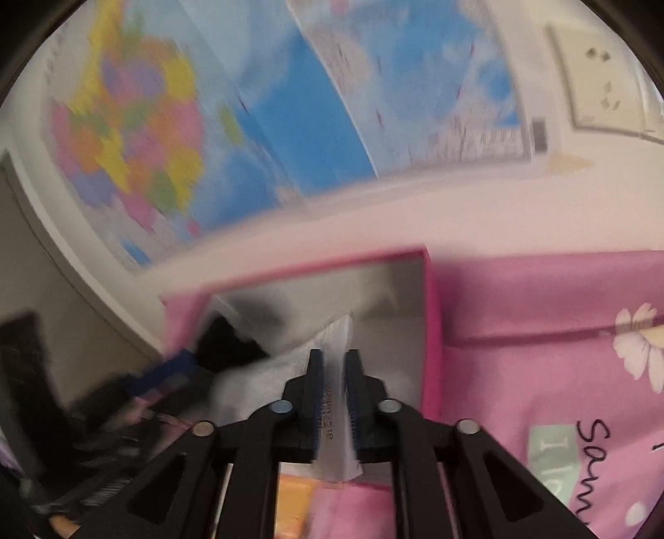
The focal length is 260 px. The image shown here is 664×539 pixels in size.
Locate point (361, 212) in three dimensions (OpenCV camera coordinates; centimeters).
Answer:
(2.5, -7.2, 22.7)

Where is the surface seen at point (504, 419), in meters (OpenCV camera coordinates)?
(0.140, 0.106, 0.156)

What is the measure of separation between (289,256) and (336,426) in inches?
9.06

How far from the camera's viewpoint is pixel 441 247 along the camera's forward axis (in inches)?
8.89

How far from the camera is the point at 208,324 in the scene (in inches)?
11.71

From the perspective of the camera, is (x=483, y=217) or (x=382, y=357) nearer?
(x=483, y=217)

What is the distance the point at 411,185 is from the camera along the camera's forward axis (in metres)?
0.191

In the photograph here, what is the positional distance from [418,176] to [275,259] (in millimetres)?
202

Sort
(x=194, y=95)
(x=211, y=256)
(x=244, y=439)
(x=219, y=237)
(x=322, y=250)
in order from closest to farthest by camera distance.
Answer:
(x=244, y=439), (x=194, y=95), (x=322, y=250), (x=219, y=237), (x=211, y=256)

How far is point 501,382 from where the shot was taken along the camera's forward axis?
177 mm

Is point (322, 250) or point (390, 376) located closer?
point (390, 376)

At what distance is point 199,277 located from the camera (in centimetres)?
42.1

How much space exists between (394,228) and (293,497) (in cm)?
24.6

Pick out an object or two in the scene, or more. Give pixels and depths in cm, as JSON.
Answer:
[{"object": "plastic bag", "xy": [335, 431], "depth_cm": 10.7}, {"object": "pink cloth", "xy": [539, 353], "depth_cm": 17.2}]

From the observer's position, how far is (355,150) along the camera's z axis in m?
0.182

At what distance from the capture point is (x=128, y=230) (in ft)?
1.263

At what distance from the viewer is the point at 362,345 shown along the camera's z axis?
26.8 centimetres

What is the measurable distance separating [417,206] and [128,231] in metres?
0.530
